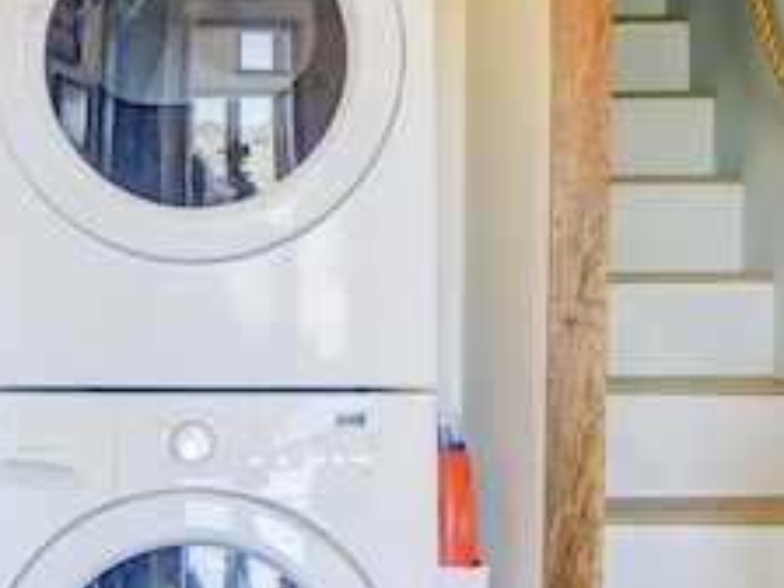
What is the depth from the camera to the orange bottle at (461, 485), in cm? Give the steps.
Edges: (453, 424), (460, 568)
Real size parallel to the image plane ~ 25.1 cm
Size in the image = sqrt((460 - 453)**2 + (568 - 424)**2) = 144 px
Focal length ~ 1040 px
Distance from the camera = focal length * real size / size in the image = 1040 * 25.1 / 144 = 181.3 cm
